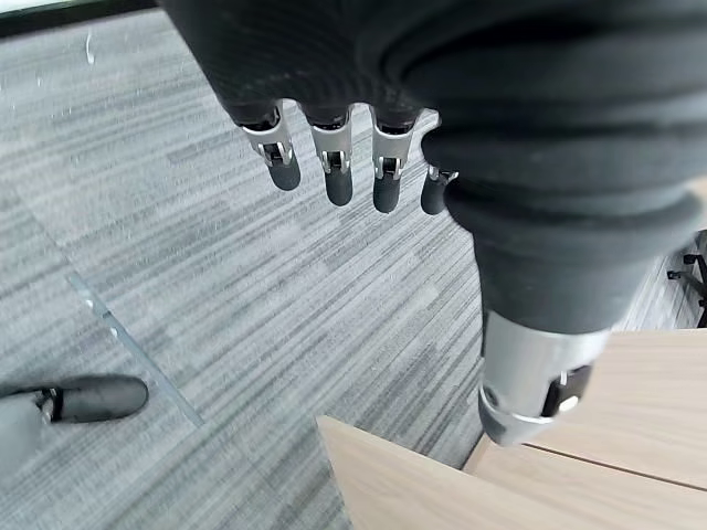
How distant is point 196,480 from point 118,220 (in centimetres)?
44.9

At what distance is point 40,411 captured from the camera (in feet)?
1.544

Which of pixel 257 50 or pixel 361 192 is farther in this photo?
pixel 361 192

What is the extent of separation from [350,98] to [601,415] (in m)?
0.896

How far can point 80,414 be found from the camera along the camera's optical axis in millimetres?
490

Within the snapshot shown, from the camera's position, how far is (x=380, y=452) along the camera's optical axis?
0.457m

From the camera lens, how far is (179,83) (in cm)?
65.9

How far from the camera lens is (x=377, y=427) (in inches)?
29.52

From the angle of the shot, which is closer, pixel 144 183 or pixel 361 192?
pixel 144 183

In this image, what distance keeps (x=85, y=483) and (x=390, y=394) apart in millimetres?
547

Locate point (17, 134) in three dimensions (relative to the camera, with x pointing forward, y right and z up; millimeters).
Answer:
(525, -531, 233)

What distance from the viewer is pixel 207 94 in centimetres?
68.3

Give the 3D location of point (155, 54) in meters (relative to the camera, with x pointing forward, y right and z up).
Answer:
(0.645, -0.386, 0.432)

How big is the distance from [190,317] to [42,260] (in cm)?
22.1

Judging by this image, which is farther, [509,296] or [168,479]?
[168,479]

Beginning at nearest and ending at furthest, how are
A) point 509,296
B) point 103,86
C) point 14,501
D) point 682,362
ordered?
point 509,296 → point 14,501 → point 103,86 → point 682,362

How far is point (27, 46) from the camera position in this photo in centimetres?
54.5

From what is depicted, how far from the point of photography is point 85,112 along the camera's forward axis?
1.886 feet

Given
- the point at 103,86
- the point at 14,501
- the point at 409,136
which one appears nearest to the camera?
the point at 409,136

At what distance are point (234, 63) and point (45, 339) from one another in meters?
0.624

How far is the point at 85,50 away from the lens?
58.8 cm

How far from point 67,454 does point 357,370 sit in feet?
1.607

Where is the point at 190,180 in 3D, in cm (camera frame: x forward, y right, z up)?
(64.0, -31.6, 19.4)
